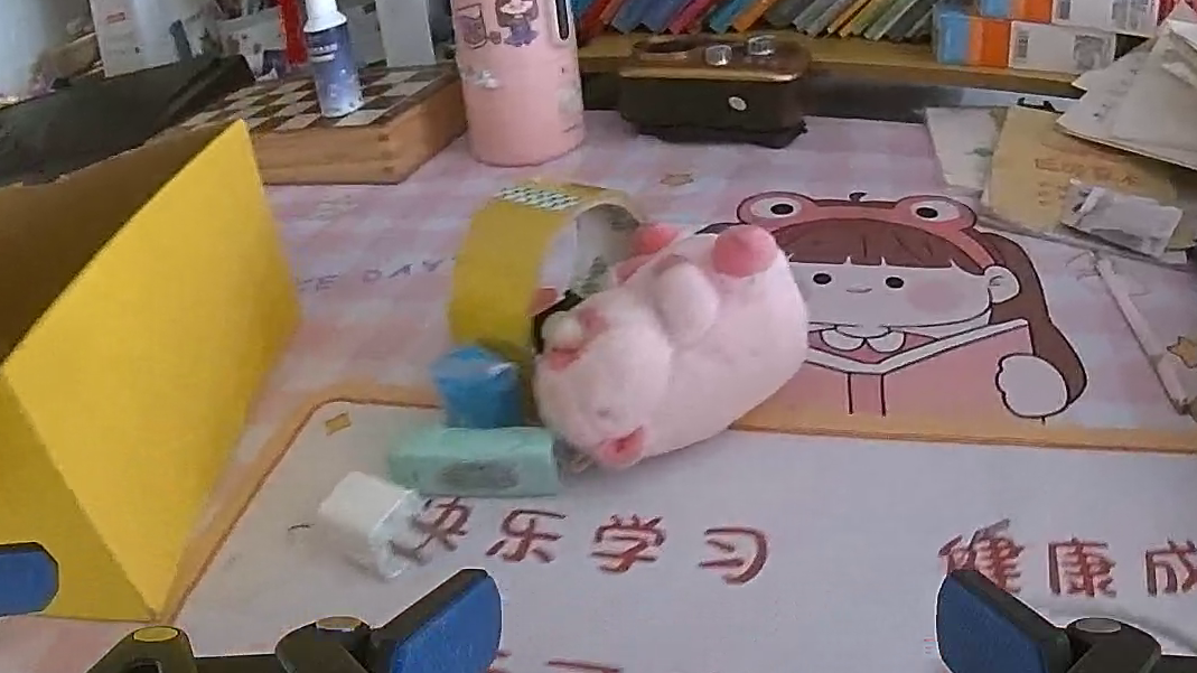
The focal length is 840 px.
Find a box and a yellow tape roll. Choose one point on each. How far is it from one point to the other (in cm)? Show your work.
Box: pixel (63, 353), depth ≈ 21.8 cm
Yellow tape roll: pixel (511, 236), depth ≈ 31.5 cm
Gap across the image ≈ 14.8 cm
Depth gap = 31.5 − 21.8 = 9.7 cm
Total distance = √(gap across the image² + depth gap²) = √(14.8² + 9.7²) = 17.7 cm
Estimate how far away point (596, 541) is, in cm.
29.4
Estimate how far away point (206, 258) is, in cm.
32.2
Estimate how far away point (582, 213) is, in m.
0.322
